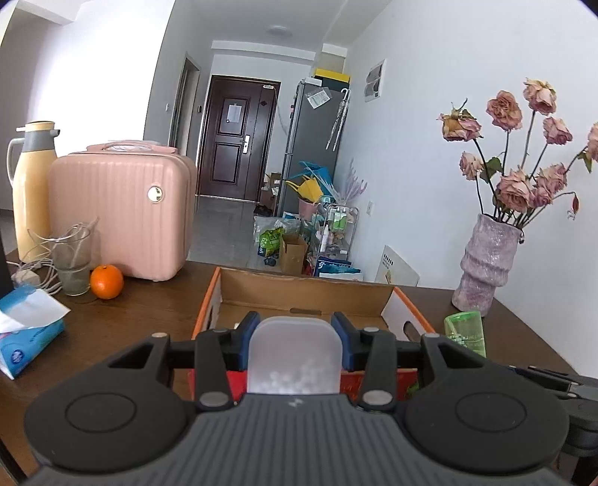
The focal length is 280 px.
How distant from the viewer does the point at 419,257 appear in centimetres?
124.9

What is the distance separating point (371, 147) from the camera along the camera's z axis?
2005 millimetres

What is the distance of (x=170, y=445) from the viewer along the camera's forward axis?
0.041m

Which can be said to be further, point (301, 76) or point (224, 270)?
point (301, 76)

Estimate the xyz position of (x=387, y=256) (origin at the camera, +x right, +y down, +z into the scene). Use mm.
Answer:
(519, 42, 1538)

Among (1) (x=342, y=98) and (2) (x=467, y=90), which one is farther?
(1) (x=342, y=98)

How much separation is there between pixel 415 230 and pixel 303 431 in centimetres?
140.4

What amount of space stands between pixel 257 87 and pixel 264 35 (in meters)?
1.010

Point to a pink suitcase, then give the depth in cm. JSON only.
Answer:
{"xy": [123, 209], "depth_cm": 41.6}

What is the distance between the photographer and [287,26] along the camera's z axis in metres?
2.791

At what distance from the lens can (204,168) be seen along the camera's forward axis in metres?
4.477

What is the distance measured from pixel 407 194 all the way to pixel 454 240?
486 mm

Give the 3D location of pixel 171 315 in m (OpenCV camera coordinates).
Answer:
(-0.203, 0.108, 0.412)

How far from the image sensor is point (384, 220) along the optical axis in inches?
65.97

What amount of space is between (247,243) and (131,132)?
1698mm

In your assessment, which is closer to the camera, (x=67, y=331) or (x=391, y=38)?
(x=67, y=331)

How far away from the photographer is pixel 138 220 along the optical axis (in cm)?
42.9

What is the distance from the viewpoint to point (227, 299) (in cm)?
47.7

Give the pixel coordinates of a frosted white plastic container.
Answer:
[295, 359]
